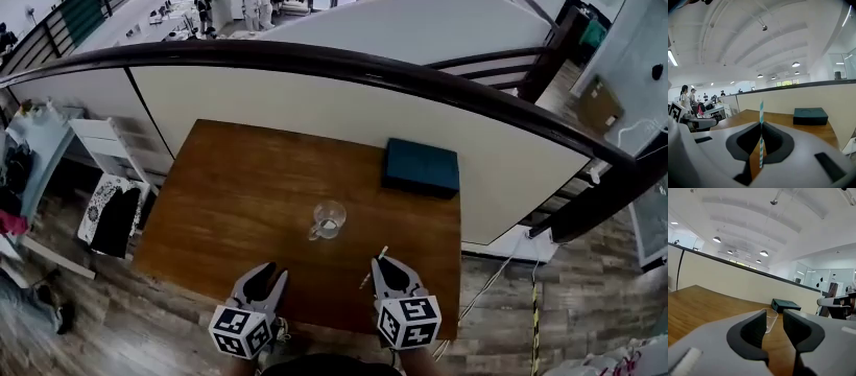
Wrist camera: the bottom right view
Work out how far the cup seen at (770,319) is from point (789,282). I need it in centimetres. Format: JSON
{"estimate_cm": 50.7}
How far is point (789,282) from me, looking through this camera in centimetres? Format: JSON
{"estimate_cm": 67.9}
Would you say point (722,226) sits under 600 centimetres away from the camera? Format: JSON
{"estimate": true}
what depth is the cup seen at (770,319) at
I need it in centimetres. Format: JSON
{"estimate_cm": 26.7}
What's the camera's distance to point (829,242) in centimetres? Format: JSON
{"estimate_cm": 109.4}
From the camera, how far is point (734,285) in centimetres? Format: JSON
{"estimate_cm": 58.3}
Estimate depth: point (720,255). I need it in centimetres. Format: JSON
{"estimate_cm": 484.9}
